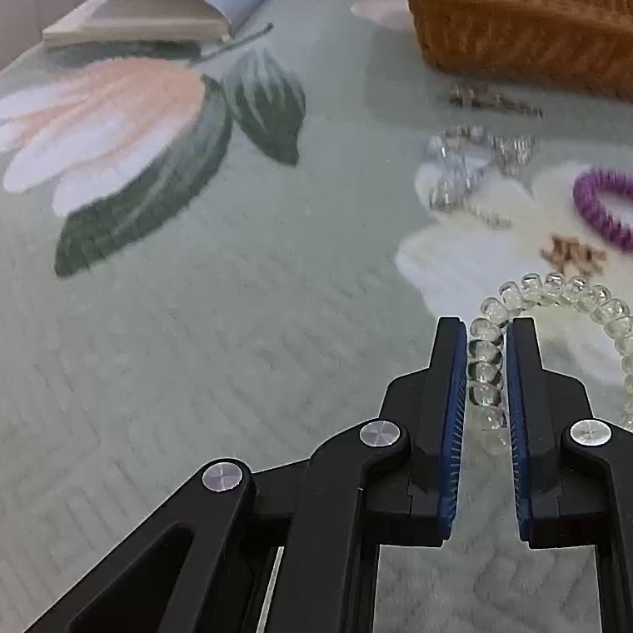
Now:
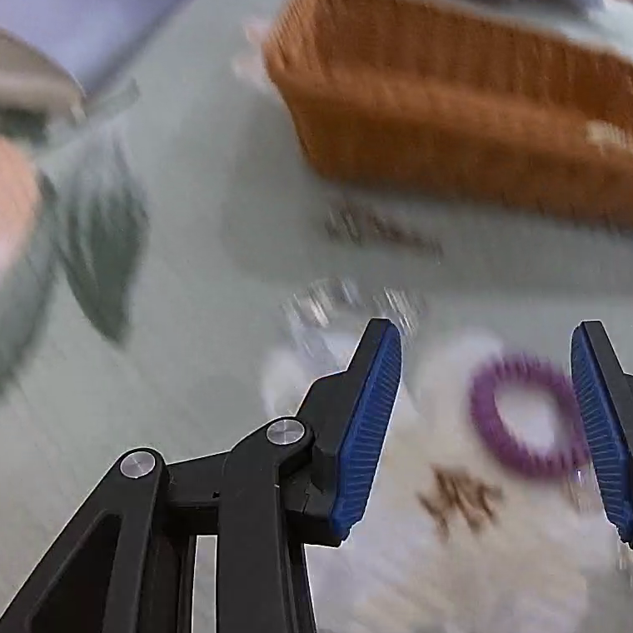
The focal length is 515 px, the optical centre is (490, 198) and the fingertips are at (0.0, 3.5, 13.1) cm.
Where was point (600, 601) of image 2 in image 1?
out of view
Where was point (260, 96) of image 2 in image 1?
[376, 25]
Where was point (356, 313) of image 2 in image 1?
[483, 147]
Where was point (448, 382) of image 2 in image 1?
[556, 187]
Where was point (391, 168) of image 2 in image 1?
[497, 57]
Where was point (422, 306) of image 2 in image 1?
[532, 144]
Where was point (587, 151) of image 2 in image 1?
out of view
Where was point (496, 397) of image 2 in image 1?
[597, 195]
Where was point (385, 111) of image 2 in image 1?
[493, 1]
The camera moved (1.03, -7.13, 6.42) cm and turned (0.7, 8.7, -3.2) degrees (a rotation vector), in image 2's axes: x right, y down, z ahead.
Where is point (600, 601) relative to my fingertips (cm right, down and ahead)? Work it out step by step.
In image 1: out of view, so can't triangulate
Estimated depth ~ 12.8 cm
Right of the camera ~ 3.6 cm
Down from the camera ~ 13.3 cm
Offset = (right, down, depth) - fingertips = (3.6, 13.3, 12.8) - (0.0, 3.5, 13.1) = (3.6, 9.8, -0.3) cm
Between the fingers? no
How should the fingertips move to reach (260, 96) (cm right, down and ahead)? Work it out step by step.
In image 1: (376, 25)
Lens distortion: large, but it mostly cancels out here
Corrected for the turn = (376, 25) rotated by (-0.7, -8.7, 3.2) degrees = (301, 16)
Disparity in y = 16 - 96 = -80 px
Pixels from centre = 16 - 198 = -182 px
Depth = (focal length * move down - pixels from centre * move ahead) / disparity = (515 * (-7.13) - (-182) * 6.42) / (-80) = (-3671.95 - (-1168.44)) / (-80) = -2503.51 / (-80) = 31.3 cm
Right of the camera ~ -15.2 cm
Down from the camera ~ -6.8 cm
Offset = (right, down, depth) - fingertips = (-15.2, -6.8, 31.3) - (0.0, 3.5, 13.1) = (-15.2, -10.3, 18.2) cm
Between the fingers? no
